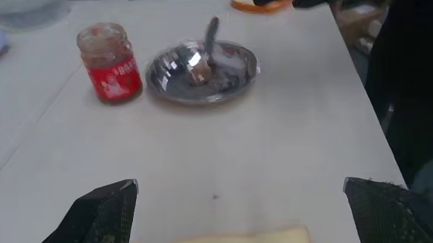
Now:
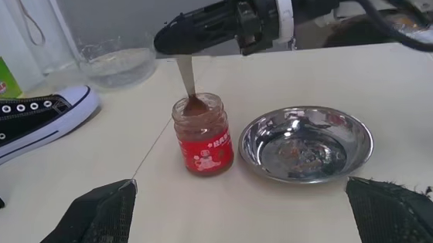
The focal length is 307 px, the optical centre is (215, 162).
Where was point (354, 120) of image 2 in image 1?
[245, 50]
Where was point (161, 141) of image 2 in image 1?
[74, 77]
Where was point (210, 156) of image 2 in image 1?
[118, 83]
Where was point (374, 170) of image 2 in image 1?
[261, 92]
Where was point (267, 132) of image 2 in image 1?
[174, 64]
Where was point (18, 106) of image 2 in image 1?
out of view
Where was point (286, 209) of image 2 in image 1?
[185, 125]
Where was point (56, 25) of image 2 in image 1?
out of view
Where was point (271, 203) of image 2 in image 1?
[173, 121]
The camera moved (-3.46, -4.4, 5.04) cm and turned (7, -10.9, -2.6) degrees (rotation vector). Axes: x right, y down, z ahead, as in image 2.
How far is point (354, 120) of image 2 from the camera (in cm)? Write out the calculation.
In image 1: (245, 50)
Lens distortion: small
Without the rotation = (245, 50) rotated by (-7, 10.9, 2.6) degrees = (308, 90)
Disparity in x = 308 - 354 = -46 px
Pixels from centre = 308 - 215 = 93 px
Depth = (focal length * move right - pixels from centre * move ahead) / disparity = (307 * (-3.46) - 93 * 5.04) / (-46) = (-1062.22 - 468.72) / (-46) = -1530.94 / (-46) = 33.3 cm
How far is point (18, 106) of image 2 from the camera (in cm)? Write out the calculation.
In image 1: out of view, so can't triangulate
Depth ~ 44.3 cm
